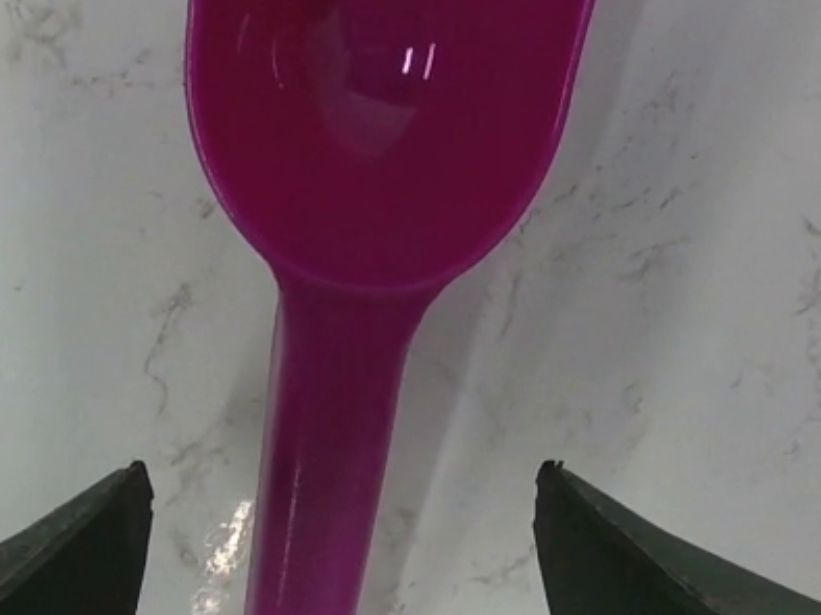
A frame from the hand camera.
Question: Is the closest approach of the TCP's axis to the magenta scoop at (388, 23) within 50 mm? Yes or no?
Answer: no

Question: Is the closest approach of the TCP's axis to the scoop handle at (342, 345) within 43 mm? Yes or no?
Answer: yes

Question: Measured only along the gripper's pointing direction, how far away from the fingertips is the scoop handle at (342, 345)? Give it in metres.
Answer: Looks like 0.013 m.

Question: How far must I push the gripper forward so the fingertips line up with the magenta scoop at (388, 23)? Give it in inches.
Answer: 1.4 in.

